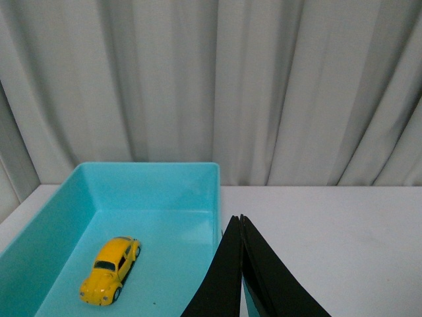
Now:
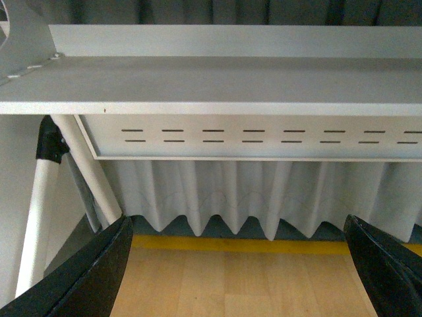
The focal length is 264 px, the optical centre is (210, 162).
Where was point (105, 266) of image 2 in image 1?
on the gripper
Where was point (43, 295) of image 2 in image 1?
on the gripper
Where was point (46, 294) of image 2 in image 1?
on the gripper
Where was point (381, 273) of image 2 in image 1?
on the gripper
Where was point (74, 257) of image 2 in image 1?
on the gripper
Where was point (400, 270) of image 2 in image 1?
on the gripper
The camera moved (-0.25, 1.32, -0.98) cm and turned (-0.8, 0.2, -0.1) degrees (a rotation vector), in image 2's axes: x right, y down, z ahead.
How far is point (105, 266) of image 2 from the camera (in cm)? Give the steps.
In image 1: it moves with the camera, so can't triangulate
Depth by eye: about 7.9 cm
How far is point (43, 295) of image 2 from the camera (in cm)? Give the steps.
In image 1: it moves with the camera, so can't triangulate
Depth by eye: about 6.3 cm
